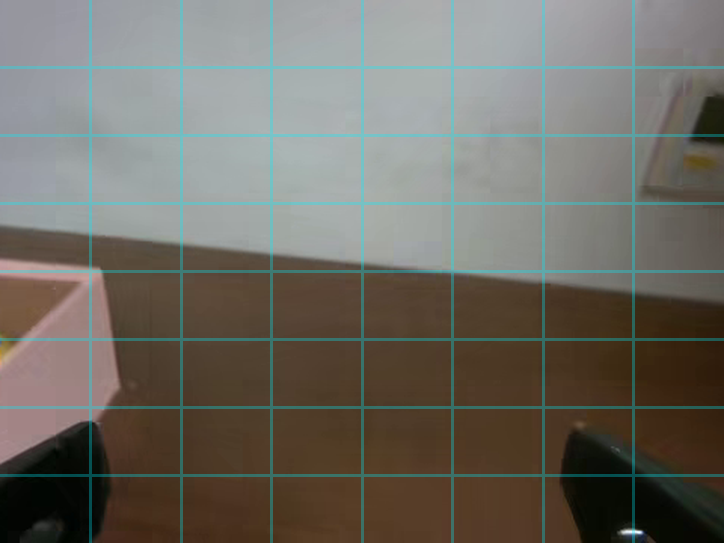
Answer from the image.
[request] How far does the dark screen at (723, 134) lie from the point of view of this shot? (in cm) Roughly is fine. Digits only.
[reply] 55
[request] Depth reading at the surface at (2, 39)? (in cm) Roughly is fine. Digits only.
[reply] 54
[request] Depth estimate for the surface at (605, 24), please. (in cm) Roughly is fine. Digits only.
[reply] 52
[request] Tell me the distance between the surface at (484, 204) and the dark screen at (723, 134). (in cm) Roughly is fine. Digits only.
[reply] 26
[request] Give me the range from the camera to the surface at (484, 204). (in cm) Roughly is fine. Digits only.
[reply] 61
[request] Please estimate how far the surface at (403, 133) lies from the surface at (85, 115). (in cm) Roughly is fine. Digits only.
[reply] 38
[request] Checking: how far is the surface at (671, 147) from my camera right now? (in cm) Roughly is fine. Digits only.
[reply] 56
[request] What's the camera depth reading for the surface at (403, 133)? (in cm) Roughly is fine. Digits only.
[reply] 57
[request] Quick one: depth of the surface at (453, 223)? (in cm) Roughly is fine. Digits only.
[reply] 62
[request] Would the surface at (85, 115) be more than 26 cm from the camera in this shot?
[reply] yes
